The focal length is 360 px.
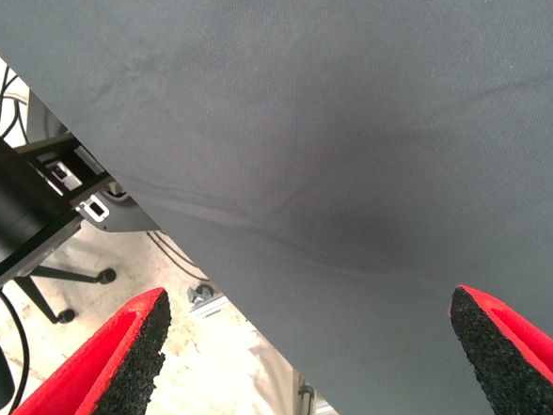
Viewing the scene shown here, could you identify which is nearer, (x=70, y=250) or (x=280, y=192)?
(x=280, y=192)

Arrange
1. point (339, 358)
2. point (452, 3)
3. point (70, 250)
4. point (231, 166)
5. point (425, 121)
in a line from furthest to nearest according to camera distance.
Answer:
point (70, 250), point (339, 358), point (231, 166), point (425, 121), point (452, 3)

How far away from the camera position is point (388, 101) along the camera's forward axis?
0.19 meters

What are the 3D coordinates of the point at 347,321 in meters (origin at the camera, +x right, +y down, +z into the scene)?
(0.051, 0.082, 0.260)

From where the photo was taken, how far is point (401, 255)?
9.00 inches

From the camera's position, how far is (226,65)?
0.19 meters

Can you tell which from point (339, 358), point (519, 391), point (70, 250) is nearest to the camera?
point (519, 391)

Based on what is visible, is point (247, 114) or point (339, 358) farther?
point (339, 358)

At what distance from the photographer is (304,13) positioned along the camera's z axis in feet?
0.58

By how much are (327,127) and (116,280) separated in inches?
61.71

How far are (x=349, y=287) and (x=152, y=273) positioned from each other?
4.531ft

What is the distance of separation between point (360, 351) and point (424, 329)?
0.05 m

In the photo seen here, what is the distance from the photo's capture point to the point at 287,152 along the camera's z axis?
210 millimetres

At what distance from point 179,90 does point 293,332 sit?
0.19m

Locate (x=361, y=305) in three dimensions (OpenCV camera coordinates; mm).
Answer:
(59, 68, 251)

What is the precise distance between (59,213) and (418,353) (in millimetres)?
459

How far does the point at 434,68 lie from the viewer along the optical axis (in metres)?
0.18

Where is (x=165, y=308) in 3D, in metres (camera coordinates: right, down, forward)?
(-0.028, 0.025, 0.091)

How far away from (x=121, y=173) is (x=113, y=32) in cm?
8.3

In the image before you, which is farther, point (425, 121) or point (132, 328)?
point (425, 121)

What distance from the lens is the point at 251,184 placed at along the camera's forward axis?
0.22 m

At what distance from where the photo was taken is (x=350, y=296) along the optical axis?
249 mm

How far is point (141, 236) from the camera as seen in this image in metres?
1.42
